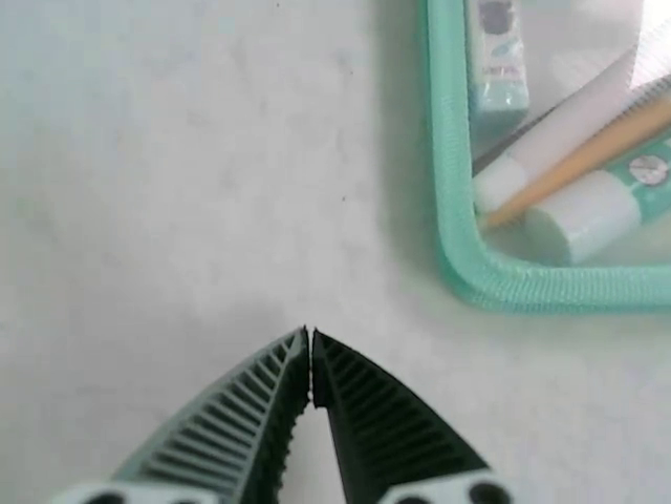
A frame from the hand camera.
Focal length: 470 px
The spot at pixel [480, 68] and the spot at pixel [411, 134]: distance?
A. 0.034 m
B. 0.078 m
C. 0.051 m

A

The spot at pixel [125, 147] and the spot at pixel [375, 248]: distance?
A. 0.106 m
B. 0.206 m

A

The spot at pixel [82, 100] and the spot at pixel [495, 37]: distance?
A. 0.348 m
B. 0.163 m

B

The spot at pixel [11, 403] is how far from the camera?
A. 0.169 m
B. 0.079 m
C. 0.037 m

A

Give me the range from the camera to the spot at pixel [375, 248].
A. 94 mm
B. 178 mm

B

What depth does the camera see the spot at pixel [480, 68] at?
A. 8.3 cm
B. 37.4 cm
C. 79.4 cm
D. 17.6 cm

D

